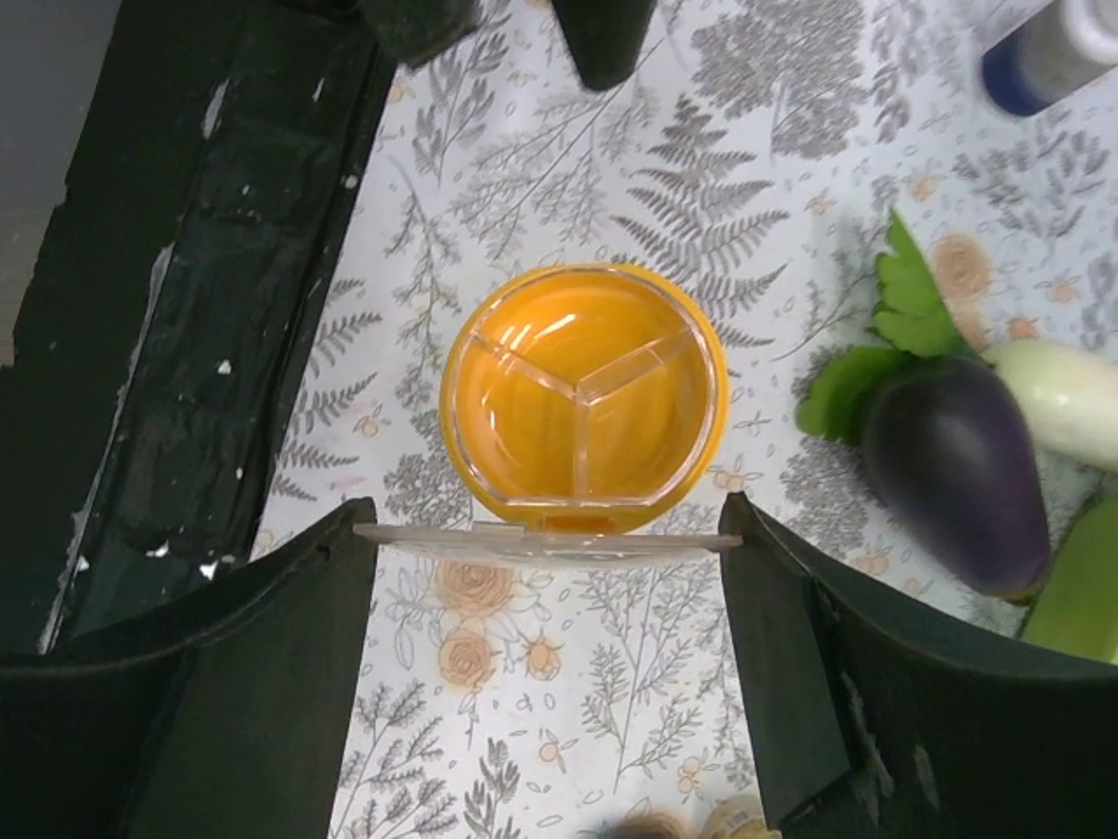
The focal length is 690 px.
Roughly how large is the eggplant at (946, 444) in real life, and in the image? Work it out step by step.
True size ≈ 12.2 cm
Opposite edges: (929, 359), (975, 589)
Size in the image = sqrt((975 - 929)^2 + (589 - 359)^2) = 235 px
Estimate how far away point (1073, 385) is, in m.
0.348
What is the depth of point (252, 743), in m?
0.083
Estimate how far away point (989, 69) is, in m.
0.394
